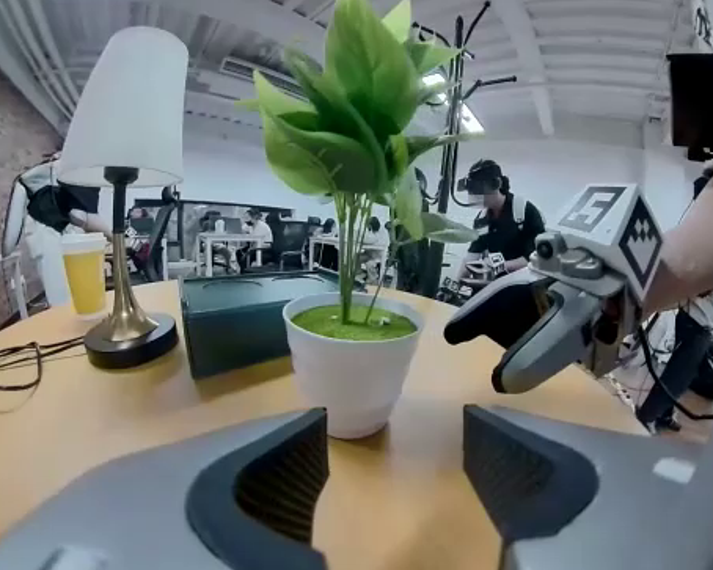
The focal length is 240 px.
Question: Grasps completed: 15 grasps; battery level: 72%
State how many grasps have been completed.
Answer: 15 grasps

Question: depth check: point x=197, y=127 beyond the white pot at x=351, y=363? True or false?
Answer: true

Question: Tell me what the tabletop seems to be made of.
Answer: Wood, or a wood-look laminate

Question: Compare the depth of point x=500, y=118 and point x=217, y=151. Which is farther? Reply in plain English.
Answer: Point x=217, y=151 is the more distant one.

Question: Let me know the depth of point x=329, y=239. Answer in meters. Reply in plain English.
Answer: The camera is 4.01 meters from point x=329, y=239.

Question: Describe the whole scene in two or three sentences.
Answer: A leafy green plant in a white pot stands on a round light-brown table, with a dark green box, a table lamp and a yellow cup nearby. Gripper jaws are visible at the bottom, and another gripper with black-and-white markers reaches in from the right. Behind the table is a bright office-like room with people, desks and a coat rack.

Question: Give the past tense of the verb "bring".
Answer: Brought

